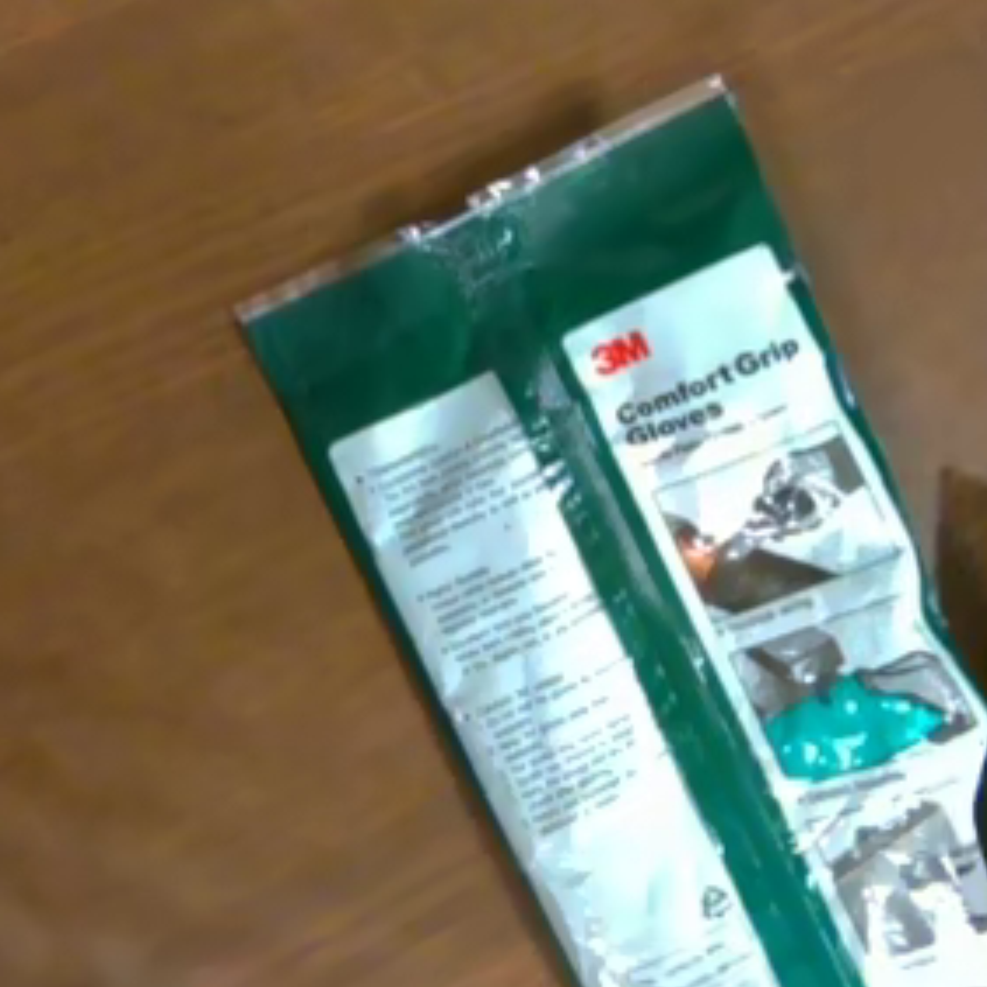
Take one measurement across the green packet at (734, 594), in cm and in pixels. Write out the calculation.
True span ≈ 13.4 cm
Endpoints: (444, 734), (902, 515)
Span in pixels = √((902 − 444)² + (734 − 515)²) = 508 px
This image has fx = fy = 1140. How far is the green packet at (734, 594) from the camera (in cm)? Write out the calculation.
Distance = focal length × true span ÷ span in pixels = 1140 × 13.4 ÷ 508 = 30.1 cm
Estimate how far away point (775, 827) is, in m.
0.30
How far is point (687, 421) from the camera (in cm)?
29.9
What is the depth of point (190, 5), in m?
0.32
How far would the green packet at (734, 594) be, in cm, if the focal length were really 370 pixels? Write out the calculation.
Distance = focal length × true span ÷ span in pixels = 370 × 13.4 ÷ 508 = 9.8 cm
